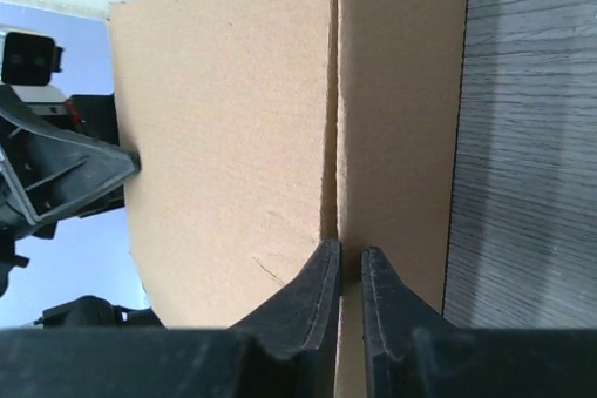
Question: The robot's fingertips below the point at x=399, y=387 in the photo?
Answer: No.

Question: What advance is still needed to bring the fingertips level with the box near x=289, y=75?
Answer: Something like 4.8 cm.

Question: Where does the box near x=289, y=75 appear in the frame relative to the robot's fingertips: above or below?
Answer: The box near x=289, y=75 appears above the robot's fingertips in the frame.

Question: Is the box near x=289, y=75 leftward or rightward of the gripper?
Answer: Left, as far as I can tell.

